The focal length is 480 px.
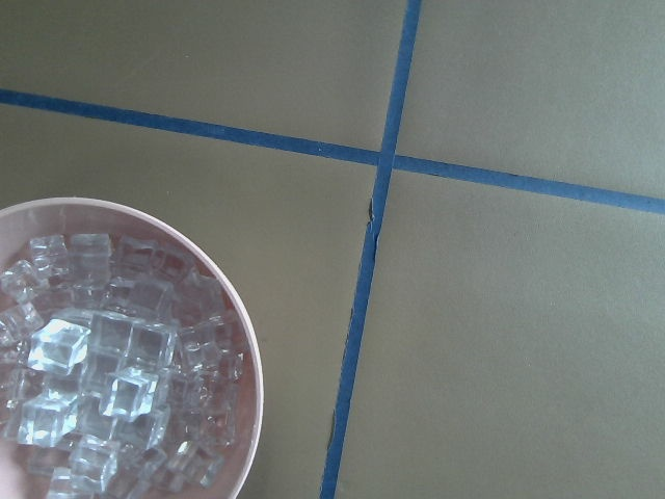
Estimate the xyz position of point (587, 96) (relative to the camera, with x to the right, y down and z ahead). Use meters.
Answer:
(0.178, -0.107, 0.337)

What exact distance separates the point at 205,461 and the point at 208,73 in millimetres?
260

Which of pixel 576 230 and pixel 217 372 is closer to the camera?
pixel 217 372

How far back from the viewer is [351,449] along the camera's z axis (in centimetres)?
33.9

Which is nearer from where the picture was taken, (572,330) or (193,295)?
(193,295)

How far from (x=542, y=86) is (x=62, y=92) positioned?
34.3 cm

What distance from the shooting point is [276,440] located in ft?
1.115

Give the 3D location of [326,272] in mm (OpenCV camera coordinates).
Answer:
(-5, 18, 340)

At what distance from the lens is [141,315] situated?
0.955 feet

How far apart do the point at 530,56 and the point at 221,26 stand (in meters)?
0.220

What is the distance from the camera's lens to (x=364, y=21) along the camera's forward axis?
0.341 metres

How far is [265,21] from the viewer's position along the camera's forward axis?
0.343 metres

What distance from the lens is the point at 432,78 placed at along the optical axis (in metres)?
0.340

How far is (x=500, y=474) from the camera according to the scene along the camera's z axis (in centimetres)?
33.6

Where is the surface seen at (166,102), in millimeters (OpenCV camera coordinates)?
(-120, -104, 344)

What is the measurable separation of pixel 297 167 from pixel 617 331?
252 millimetres

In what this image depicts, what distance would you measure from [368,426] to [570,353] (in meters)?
0.151

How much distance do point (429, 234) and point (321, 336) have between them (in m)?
0.105

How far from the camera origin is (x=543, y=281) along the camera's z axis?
1.105 ft

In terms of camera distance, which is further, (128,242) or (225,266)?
(225,266)

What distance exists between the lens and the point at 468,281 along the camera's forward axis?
338mm
